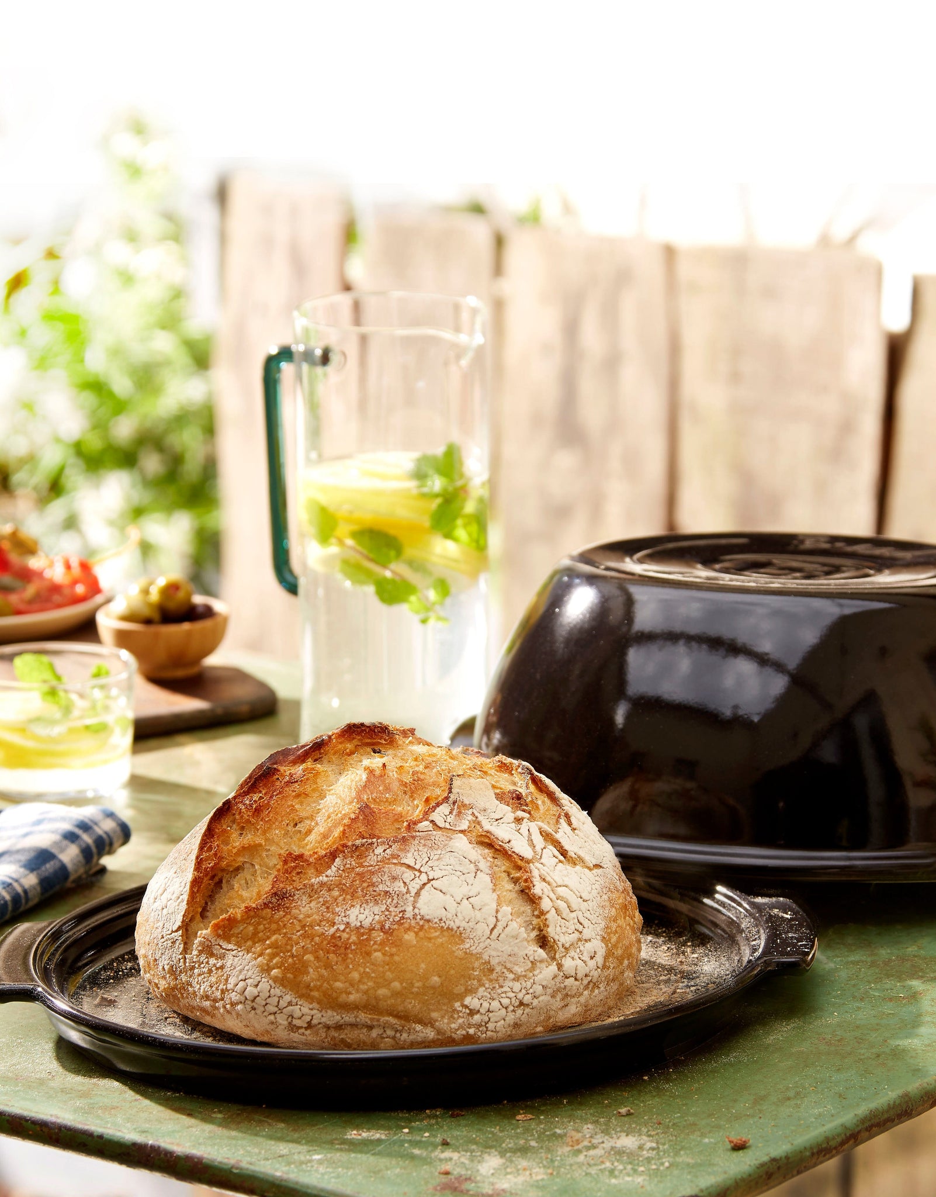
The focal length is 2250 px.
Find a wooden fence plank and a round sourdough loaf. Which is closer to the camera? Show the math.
Wooden fence plank: pixel (255, 319), depth ≈ 233.1 cm
Round sourdough loaf: pixel (391, 903), depth ≈ 97.4 cm
Compare the depths: 97.4 < 233.1
Answer: round sourdough loaf
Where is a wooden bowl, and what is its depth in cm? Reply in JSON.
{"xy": [166, 640], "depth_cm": 153.1}
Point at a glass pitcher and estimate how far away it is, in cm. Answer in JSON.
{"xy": [385, 507], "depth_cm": 131.9}
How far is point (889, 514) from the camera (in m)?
1.974
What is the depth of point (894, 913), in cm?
115.2
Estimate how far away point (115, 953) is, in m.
1.062
